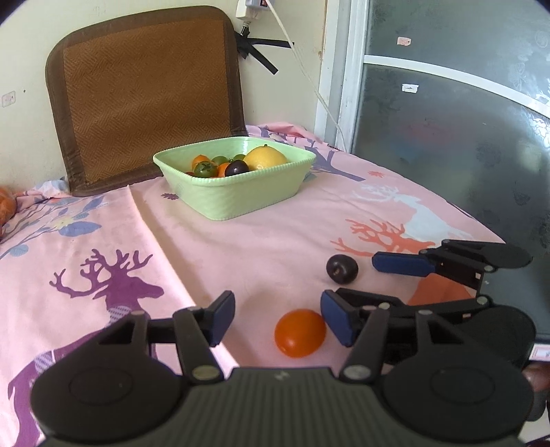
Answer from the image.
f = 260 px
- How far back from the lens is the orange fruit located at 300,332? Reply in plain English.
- Relative to the camera, the orange fruit located at 300,332 sits at a depth of 5.5 in.
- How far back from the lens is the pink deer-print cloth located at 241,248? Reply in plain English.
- Relative to the camera, the pink deer-print cloth located at 241,248 sits at a depth of 9.1 in.
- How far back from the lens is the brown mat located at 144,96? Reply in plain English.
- Relative to the camera, the brown mat located at 144,96 sits at a depth of 14.9 in.
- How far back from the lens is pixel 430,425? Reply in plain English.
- Relative to the camera, pixel 430,425 sits at a depth of 1.4 in.
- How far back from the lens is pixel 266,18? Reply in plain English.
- Relative to the camera, pixel 266,18 sits at a depth of 17.0 in.
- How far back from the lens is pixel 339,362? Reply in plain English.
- Relative to the camera, pixel 339,362 sits at a depth of 5.7 in.
